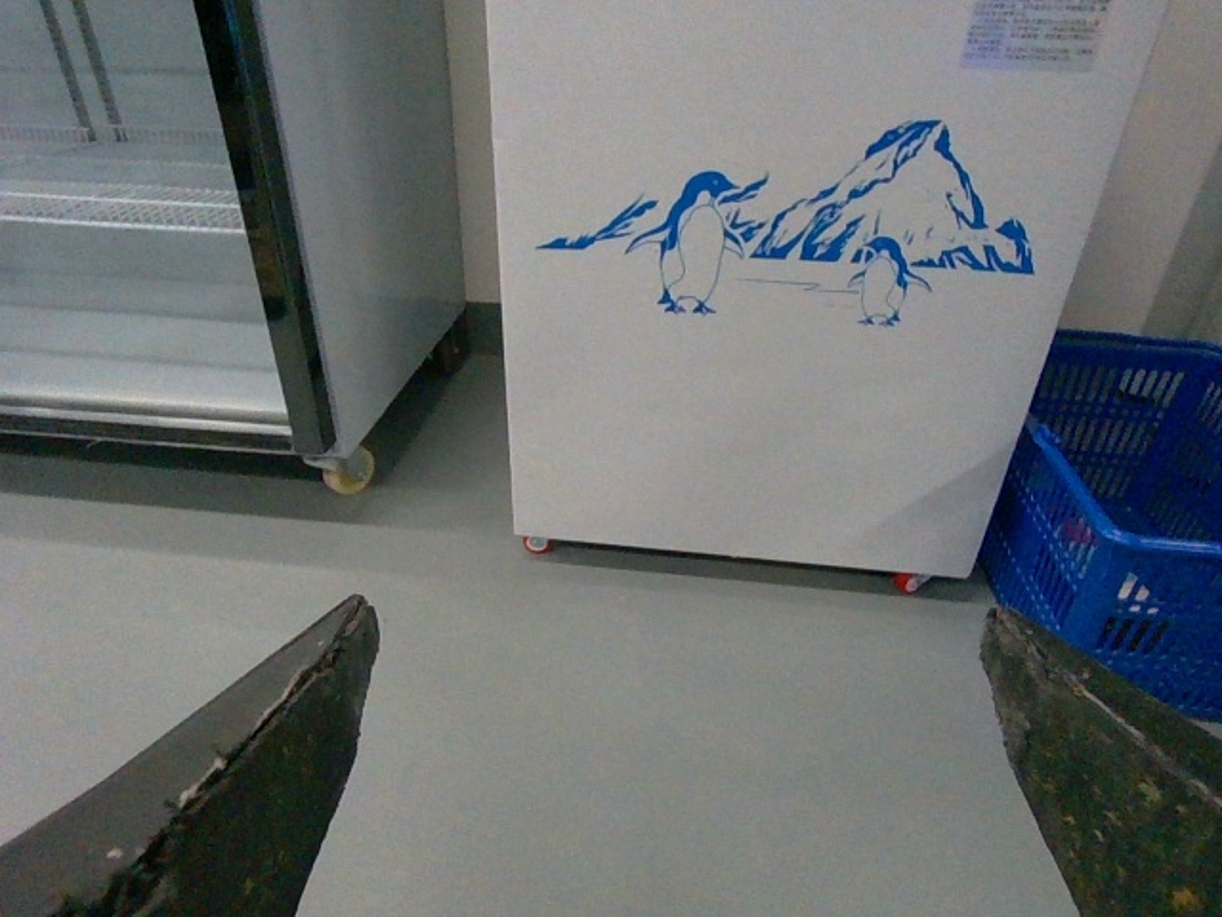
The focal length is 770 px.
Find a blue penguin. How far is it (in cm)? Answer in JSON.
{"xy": [694, 237], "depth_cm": 67.2}
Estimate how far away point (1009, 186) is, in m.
0.606
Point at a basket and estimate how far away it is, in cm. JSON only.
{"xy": [1100, 549], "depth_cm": 65.2}
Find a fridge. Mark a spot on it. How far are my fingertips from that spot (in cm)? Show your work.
Where the fingertips would meet: pixel (677, 629), depth ≈ 10.2 cm
Fridge: pixel (791, 220), depth ≈ 65.1 cm
Forward = object depth - fingertip depth = 65.1 - 10.2 = 54.9 cm
Right of the fingertips ≈ 14.6 cm
Down from the fingertips ≈ -23.4 cm
Distance = √(forward² + right² + down²) = √(54.9² + 14.6² + (-23.4)²) = 61.4 cm
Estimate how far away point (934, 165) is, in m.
0.609
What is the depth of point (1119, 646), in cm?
69.6
